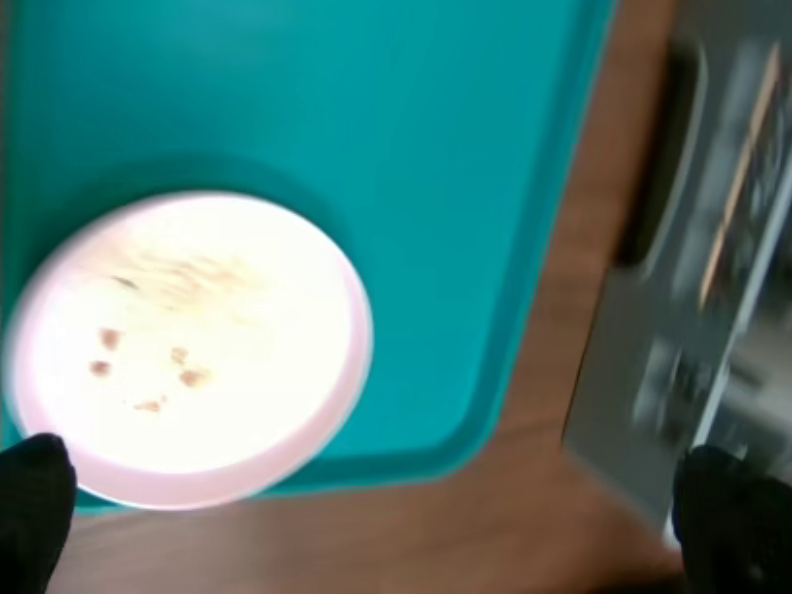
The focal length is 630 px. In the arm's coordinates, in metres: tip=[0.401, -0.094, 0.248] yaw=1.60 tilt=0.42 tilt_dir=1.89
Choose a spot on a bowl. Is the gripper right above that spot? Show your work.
Bowl: pixel (191, 338)
Where the gripper would land: (175, 157)
Gap right in the image ≈ -0.002 m
Gap up in the image ≈ -0.099 m
Image right, in the arm's axes = (cos(yaw), sin(yaw)) = (cos(1.60), sin(1.60)) = (-0.029, 1.000)
Image up, in the arm's axes = (-sin(yaw), cos(yaw)) = (-1.000, -0.029)
Move = gap right × image right + gap up × image up = -0.002 × (-0.029, 1.000) + (-0.099) × (-1.000, -0.029) = (0.099, 0.001) m
Target = tip + move = (0.401, -0.094) + (0.099, 0.001) = (0.500, -0.093) m
Length of the move = √(0.099² + 0.001²) = 0.099 m
Lined up (within 0.02 m)? 0.099 ≥ 0.02, so no
